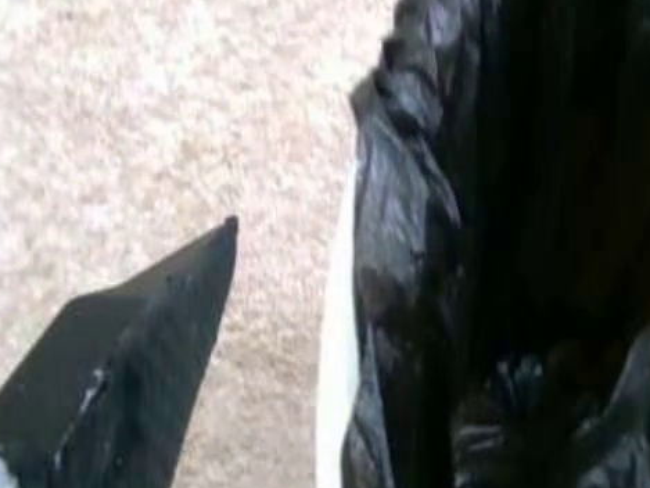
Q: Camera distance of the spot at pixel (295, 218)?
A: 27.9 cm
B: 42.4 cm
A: B: 42.4 cm
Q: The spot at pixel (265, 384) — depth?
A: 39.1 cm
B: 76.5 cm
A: A: 39.1 cm
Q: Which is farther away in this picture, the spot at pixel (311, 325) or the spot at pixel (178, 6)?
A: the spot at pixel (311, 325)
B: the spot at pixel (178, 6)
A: B: the spot at pixel (178, 6)
